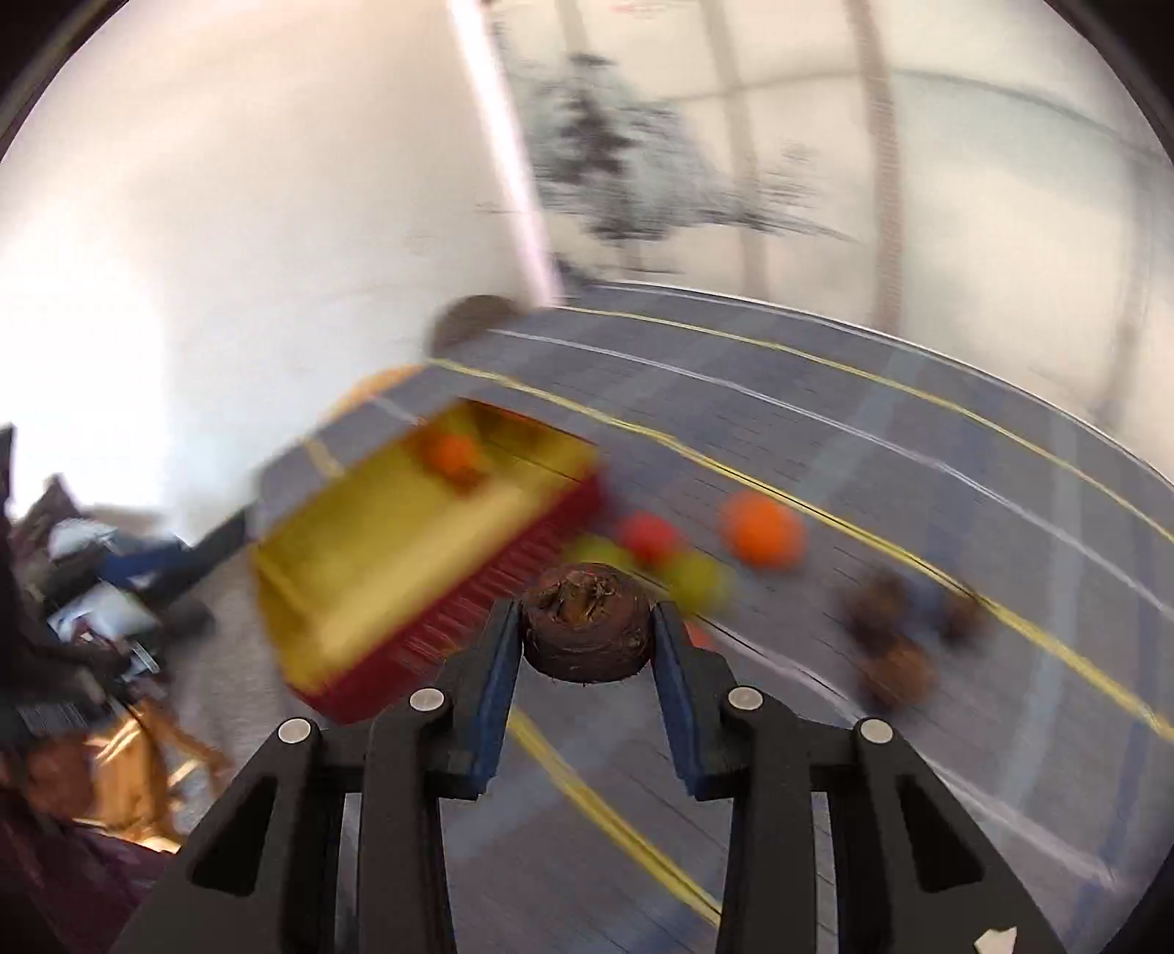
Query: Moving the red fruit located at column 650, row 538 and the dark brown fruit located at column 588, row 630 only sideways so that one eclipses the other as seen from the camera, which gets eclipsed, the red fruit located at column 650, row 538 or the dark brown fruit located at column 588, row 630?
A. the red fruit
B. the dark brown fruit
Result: A
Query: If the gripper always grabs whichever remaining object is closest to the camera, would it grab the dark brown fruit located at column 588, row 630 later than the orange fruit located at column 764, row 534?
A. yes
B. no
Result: B
